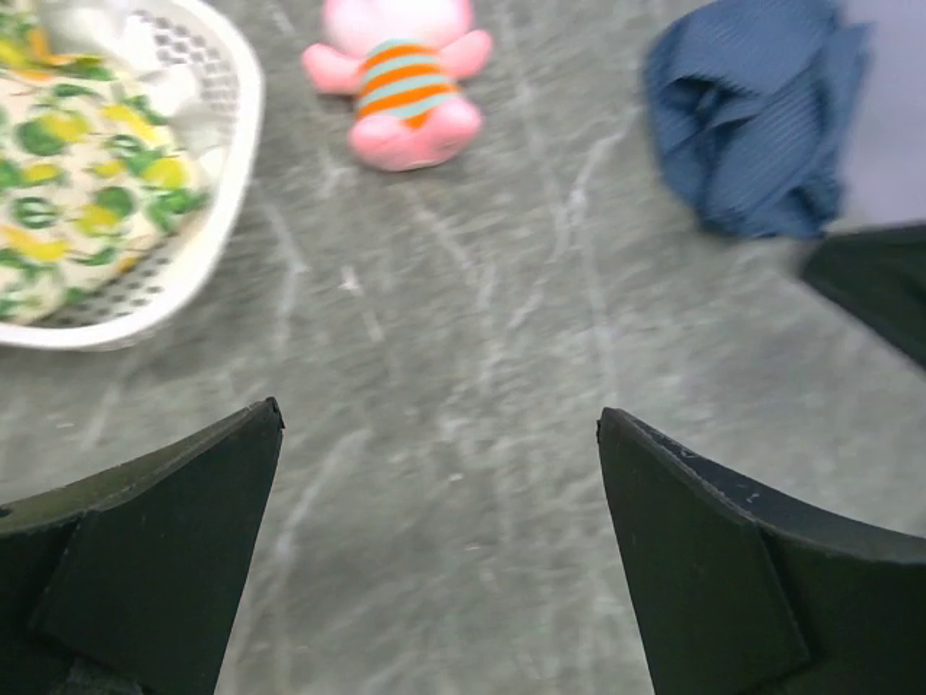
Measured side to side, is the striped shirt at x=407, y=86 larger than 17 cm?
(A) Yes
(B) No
B
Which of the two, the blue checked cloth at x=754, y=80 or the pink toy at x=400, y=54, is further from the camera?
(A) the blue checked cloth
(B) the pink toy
A
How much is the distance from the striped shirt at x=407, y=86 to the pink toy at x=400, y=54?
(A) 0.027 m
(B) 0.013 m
A
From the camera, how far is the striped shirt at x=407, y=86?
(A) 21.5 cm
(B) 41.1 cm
B
